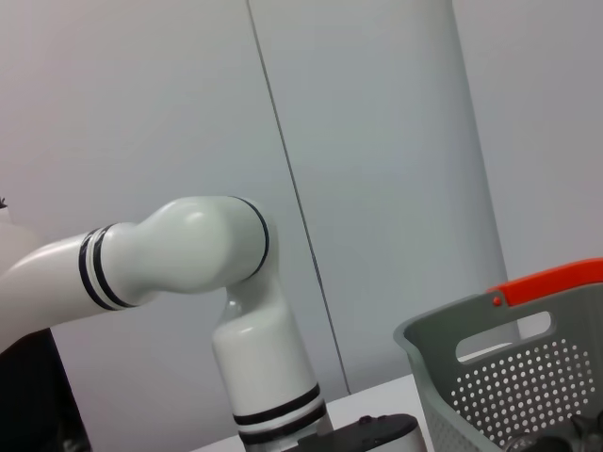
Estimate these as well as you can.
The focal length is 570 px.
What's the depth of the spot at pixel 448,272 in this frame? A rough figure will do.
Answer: 35 in
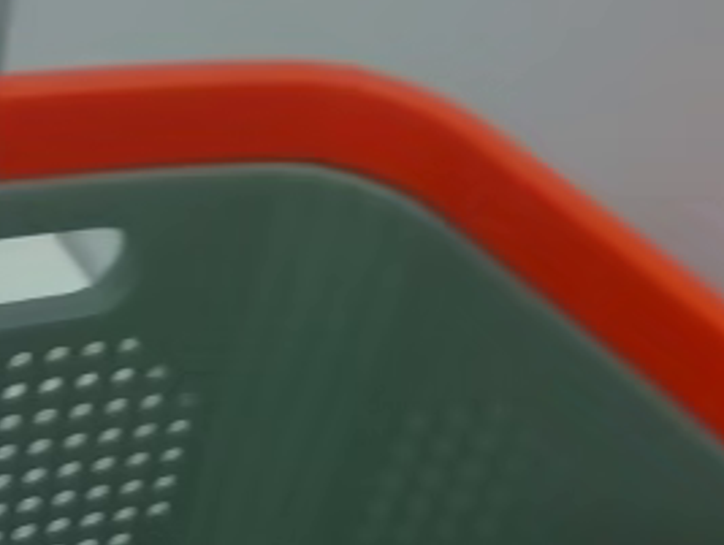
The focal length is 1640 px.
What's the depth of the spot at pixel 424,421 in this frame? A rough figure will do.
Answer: 17 in
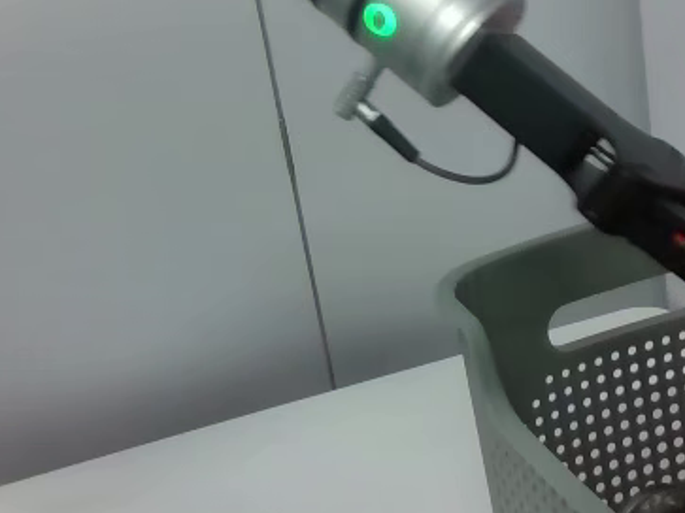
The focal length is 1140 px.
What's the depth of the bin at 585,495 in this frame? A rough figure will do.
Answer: 17 in
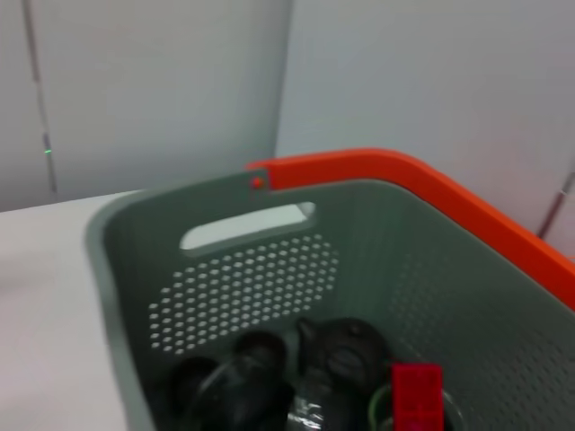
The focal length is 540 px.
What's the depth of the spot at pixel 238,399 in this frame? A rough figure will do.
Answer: 15 in
